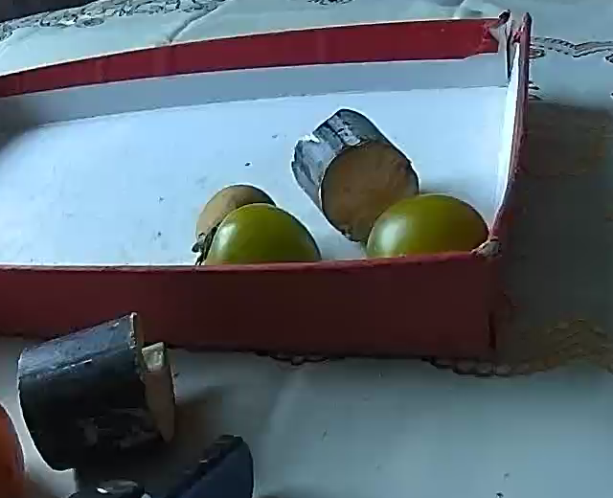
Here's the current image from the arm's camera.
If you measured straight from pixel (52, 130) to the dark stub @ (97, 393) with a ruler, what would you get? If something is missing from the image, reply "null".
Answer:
about 26.3 cm
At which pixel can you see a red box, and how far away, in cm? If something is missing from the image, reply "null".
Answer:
(146, 297), 19.6 cm
